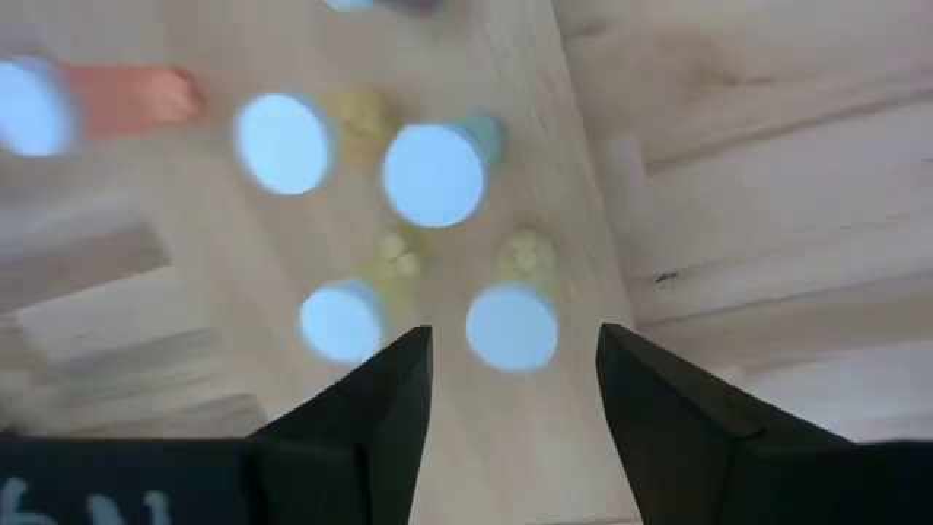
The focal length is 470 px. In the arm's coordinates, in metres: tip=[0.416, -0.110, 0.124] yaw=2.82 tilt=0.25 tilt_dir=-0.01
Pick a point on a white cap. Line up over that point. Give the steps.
White cap: at (286, 143)
Going straight down, the gripper lands at: (532, 298)
Gap right in the image ≈ -0.065 m
Gap up in the image ≈ 0.040 m
Image right, in the arm's axes = (cos(yaw), sin(yaw)) = (cos(2.82), sin(2.82)) = (-0.949, 0.316)
Image up, in the arm's axes = (-sin(yaw), cos(yaw)) = (-0.316, -0.949)
Move = gap right · image right + gap up · image up = -0.065 · (-0.949, 0.316) + 0.040 · (-0.316, -0.949) = (0.049, -0.058) m
Goal = tip + move = (0.416, -0.110) + (0.049, -0.058) = (0.465, -0.168) m
Length of the move = √(0.049² + (-0.058)²) = 0.076 m
Already lined up (within 0.02 m)? 0.076 ≥ 0.02, so no
